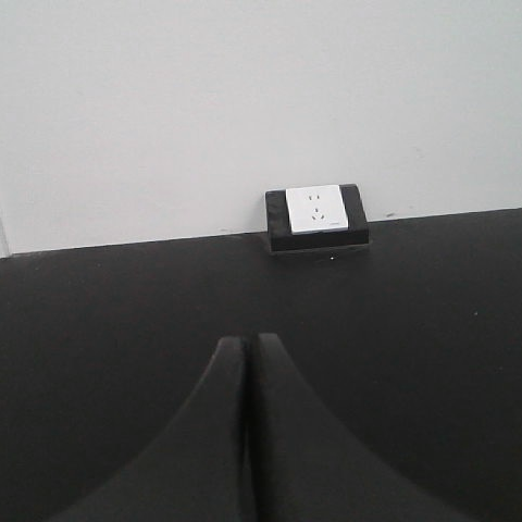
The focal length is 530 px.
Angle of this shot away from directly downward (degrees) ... 66
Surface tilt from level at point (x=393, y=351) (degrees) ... 0
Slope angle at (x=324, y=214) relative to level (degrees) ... 33
